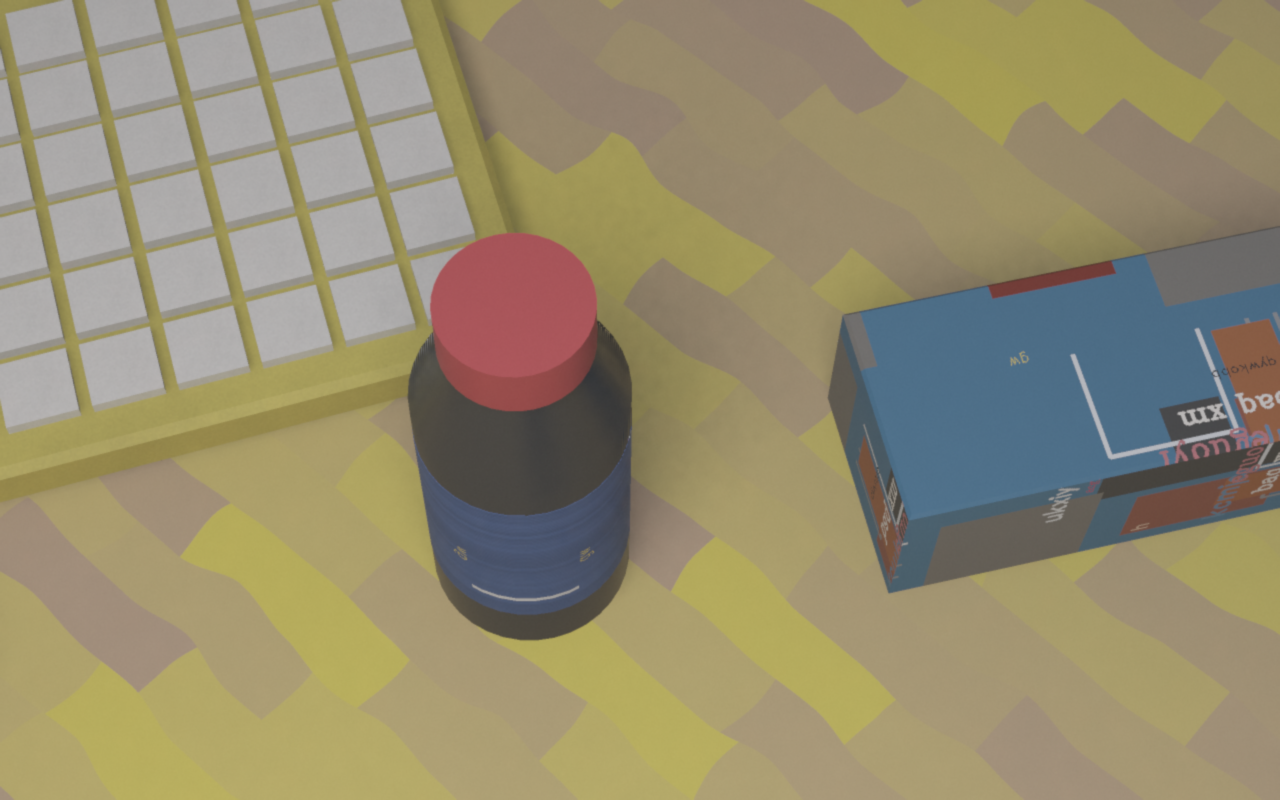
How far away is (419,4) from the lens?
0.562 m

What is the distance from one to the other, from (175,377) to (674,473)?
11.3cm

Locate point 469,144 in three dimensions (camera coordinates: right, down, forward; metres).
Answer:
(-0.040, -0.060, 0.543)

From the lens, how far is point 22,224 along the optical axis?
0.528 metres

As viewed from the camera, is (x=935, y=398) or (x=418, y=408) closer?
(x=418, y=408)

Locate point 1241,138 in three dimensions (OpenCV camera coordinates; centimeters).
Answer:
(14.7, -6.4, 56.3)

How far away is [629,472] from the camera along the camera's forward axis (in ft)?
1.531

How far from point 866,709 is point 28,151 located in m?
0.233

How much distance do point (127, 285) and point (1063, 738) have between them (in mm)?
230

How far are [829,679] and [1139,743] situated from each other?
0.220 ft

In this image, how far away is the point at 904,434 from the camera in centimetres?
47.9

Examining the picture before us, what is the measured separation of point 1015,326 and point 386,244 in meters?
0.144

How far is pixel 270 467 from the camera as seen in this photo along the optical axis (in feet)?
1.702

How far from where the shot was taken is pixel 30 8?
556 millimetres

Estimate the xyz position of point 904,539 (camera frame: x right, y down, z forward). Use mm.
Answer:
(55, 29, 480)

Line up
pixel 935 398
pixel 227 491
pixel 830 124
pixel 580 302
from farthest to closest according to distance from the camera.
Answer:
pixel 830 124, pixel 227 491, pixel 935 398, pixel 580 302

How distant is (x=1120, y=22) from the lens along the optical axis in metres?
0.579

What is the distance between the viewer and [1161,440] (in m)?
0.480

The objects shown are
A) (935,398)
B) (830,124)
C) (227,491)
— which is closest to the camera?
(935,398)

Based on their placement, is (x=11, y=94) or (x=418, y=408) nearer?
(x=418, y=408)

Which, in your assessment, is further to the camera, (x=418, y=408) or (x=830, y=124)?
(x=830, y=124)

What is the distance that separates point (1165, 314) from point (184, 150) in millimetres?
227

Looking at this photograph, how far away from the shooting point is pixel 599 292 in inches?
21.29
